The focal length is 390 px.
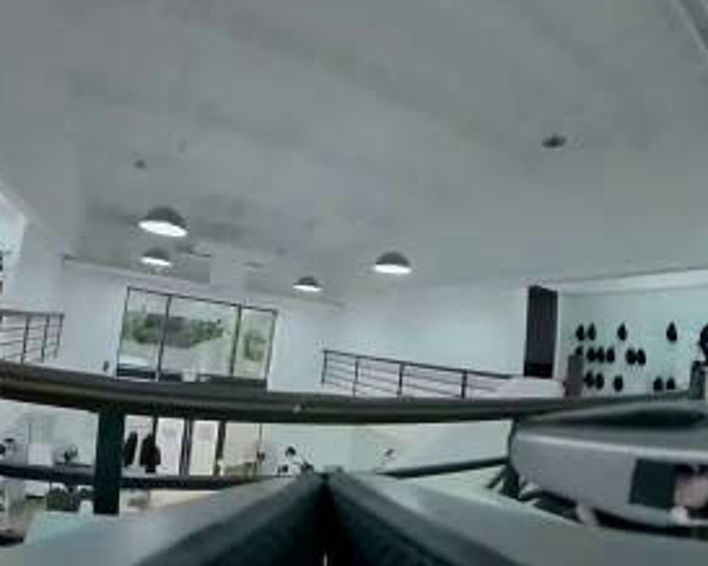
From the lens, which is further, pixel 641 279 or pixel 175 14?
pixel 641 279

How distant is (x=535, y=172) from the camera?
475.0cm

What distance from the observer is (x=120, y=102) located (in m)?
3.829

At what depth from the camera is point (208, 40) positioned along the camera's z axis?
2.966 m

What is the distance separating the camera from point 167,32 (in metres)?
2.852

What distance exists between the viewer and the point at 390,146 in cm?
456.9

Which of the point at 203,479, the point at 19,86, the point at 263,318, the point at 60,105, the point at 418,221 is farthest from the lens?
the point at 263,318

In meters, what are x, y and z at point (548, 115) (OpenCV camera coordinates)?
(1.972, -1.667, 3.600)

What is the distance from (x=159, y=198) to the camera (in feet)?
20.501

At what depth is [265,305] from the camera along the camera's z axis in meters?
8.087

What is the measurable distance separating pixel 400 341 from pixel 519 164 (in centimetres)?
372.9

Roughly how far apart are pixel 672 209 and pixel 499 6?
2641mm

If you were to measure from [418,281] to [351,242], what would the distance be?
5.952 feet

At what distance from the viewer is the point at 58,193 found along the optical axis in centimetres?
432.1

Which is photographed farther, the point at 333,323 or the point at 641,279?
the point at 333,323

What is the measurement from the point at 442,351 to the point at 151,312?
543.4 centimetres

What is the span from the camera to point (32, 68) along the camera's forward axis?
2449mm

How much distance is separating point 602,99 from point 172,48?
4.001 meters

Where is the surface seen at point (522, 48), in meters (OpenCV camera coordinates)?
(1.386, -1.877, 2.791)

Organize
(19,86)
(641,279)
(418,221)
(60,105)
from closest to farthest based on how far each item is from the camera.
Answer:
(19,86)
(60,105)
(641,279)
(418,221)

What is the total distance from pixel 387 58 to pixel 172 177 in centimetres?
400.9

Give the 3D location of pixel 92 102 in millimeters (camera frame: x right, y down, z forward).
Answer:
(-3052, -2163, 3786)

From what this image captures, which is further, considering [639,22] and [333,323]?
[333,323]
